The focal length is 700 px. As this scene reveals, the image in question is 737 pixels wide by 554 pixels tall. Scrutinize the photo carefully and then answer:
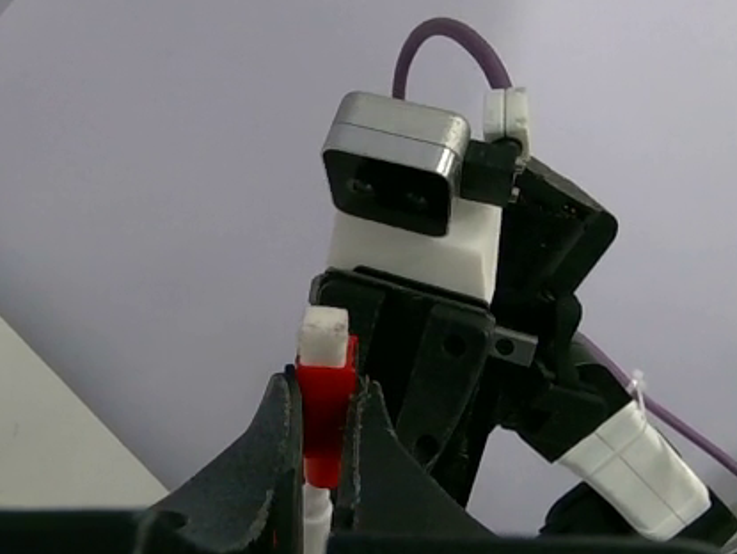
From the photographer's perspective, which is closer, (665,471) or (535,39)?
(665,471)

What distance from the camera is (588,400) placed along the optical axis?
1.096 feet

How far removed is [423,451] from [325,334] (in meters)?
0.096

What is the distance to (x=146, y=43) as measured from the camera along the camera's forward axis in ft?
2.598

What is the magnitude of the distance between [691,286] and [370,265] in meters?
0.681

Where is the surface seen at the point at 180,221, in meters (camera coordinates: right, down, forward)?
(-0.222, -0.065, 0.821)

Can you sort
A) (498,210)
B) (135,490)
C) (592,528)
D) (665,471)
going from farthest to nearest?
(135,490) → (592,528) → (665,471) → (498,210)

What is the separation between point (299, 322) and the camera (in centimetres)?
83.4

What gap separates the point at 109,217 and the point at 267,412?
772 mm

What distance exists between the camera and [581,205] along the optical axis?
0.289 metres

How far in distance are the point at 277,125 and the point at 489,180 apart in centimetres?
61.4

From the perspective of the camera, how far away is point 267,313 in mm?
834

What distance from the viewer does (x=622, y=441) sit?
399mm

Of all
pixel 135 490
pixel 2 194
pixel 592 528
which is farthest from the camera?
pixel 2 194

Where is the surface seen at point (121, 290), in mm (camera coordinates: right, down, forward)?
(-298, 16, 836)

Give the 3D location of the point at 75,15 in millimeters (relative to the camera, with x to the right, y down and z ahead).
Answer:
(-330, -295, 790)

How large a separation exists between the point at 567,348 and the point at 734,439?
2.073 feet

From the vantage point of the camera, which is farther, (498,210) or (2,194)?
(2,194)

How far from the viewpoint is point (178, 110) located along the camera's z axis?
0.802 m

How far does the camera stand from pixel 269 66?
791mm

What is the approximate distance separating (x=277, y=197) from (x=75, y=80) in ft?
0.875

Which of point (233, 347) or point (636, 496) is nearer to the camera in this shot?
point (636, 496)

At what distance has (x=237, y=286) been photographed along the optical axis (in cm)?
83.1
